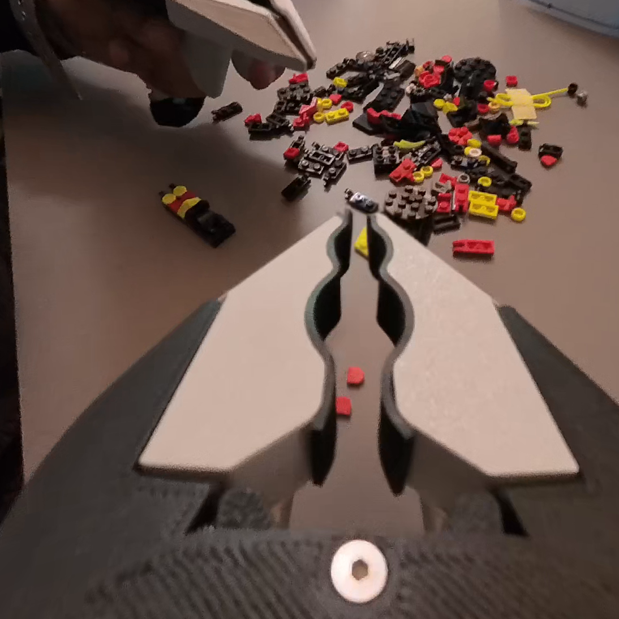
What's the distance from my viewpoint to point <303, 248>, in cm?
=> 11.1 centimeters
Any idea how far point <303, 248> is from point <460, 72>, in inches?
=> 11.2 inches
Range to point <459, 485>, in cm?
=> 6.8 centimeters
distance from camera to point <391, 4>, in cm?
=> 37.5 centimeters
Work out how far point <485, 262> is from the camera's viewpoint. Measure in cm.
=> 24.0 centimeters
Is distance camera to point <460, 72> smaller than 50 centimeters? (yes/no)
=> yes
